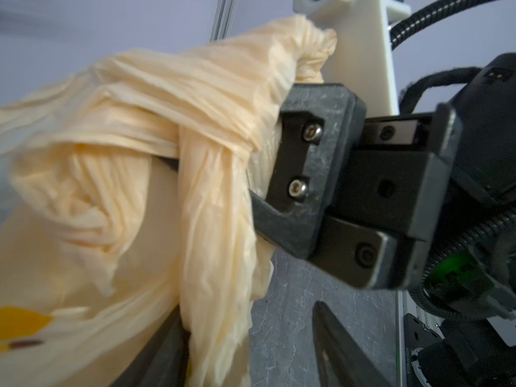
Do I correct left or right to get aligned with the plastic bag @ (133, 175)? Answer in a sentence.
Relative to the gripper, the plastic bag @ (133, 175) is on the left.
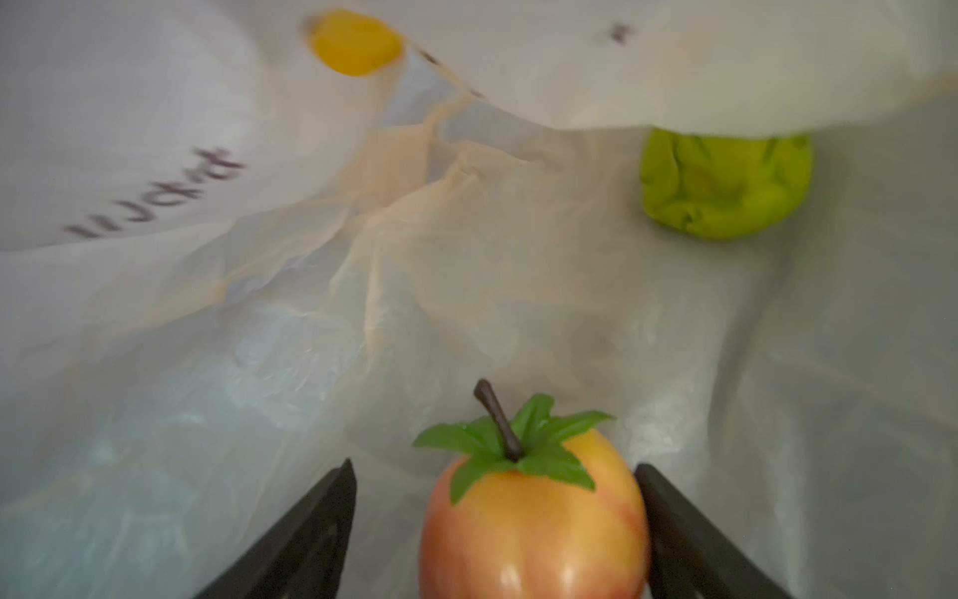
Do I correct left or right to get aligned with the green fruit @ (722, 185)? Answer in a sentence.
Relative to the gripper, the green fruit @ (722, 185) is on the right.
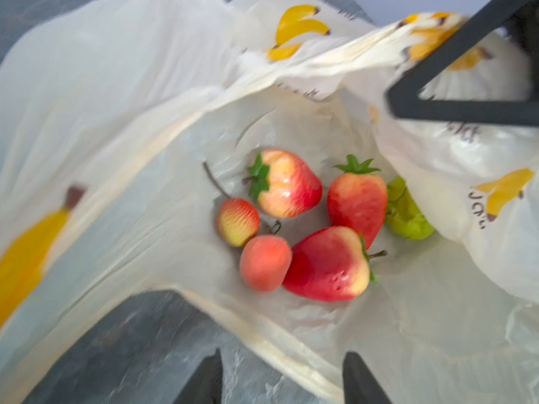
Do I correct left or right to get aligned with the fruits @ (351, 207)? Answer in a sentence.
Relative to the gripper, the fruits @ (351, 207) is on the right.
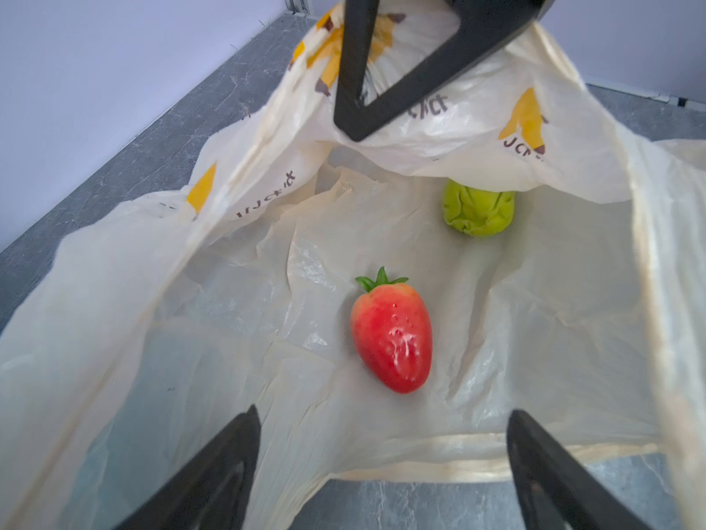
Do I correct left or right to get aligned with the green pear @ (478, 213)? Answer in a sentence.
Relative to the gripper, the green pear @ (478, 213) is on the right.
